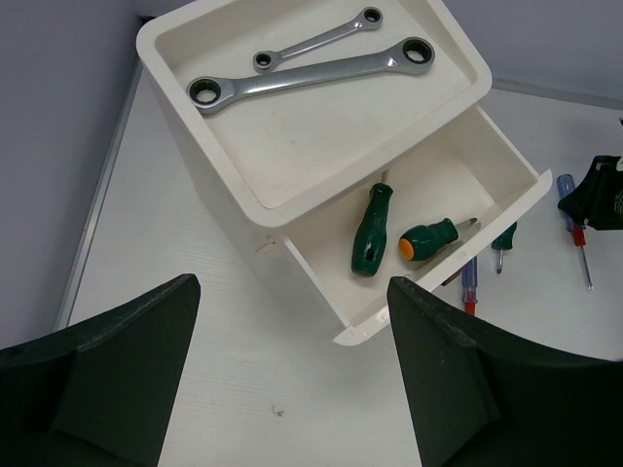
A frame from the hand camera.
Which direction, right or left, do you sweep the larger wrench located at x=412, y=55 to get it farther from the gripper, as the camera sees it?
right
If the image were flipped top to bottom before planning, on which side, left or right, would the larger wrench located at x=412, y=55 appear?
right
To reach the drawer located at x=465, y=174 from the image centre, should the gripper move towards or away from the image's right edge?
towards
